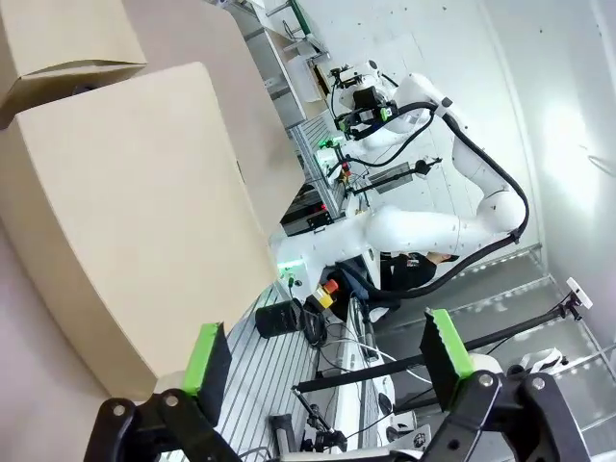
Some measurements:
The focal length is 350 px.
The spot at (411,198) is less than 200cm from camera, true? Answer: nope
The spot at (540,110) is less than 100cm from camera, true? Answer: nope
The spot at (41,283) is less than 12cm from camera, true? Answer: nope
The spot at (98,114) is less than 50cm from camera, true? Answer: yep
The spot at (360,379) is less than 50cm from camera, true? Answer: nope
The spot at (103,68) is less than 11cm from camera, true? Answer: nope
